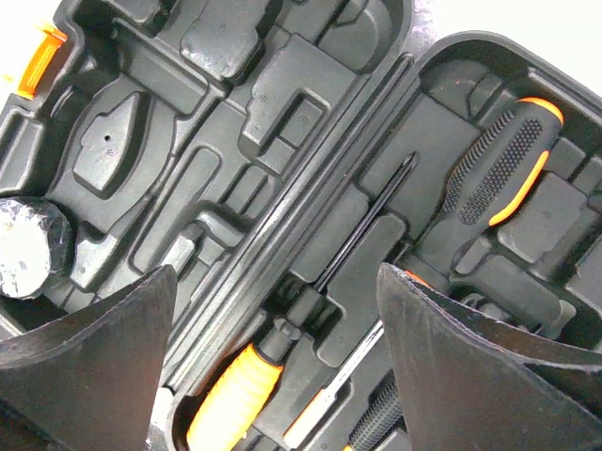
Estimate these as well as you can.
1. At what distance from the camera does the point at (6,176) appear? Answer in centimetres.
20.3
2. distance from camera to the point at (213,256)? Answer in centimetres.
20.4
3. what is distance of the point at (355,120) to the camera
Answer in centimetres.
18.4
4. Judging from the image, how far is the point at (355,120) from the point at (301,193)? Answer in centimetres.
4.0
5. Find the depth of the point at (318,397). Answer in centimetres.
19.8
6. Camera distance of the point at (540,333)? Answer in centimetres.
20.4
7. Give me the depth of the point at (555,263). Answer in centimetres.
19.5
